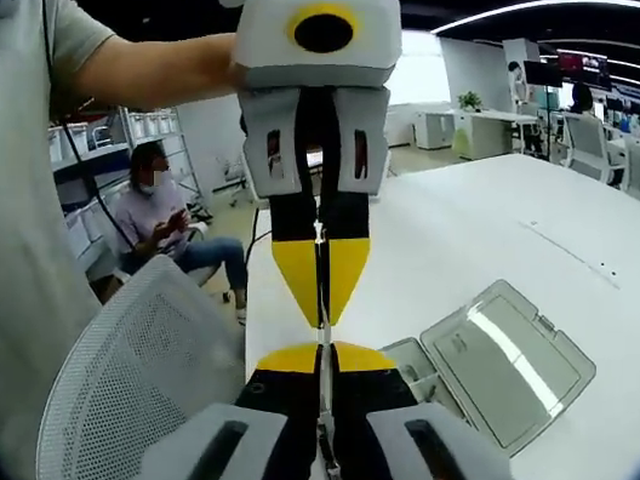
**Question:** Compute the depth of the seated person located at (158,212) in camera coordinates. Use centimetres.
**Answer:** 113.0 centimetres or so.

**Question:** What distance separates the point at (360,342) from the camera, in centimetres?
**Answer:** Somewhere near 30.2 centimetres.

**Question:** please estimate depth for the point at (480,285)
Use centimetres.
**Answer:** Looks like 33.0 centimetres.

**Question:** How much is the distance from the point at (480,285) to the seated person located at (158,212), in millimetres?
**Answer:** It's about 1360 millimetres.

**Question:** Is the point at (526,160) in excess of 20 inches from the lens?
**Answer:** Yes.

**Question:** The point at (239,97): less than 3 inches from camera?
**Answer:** No.

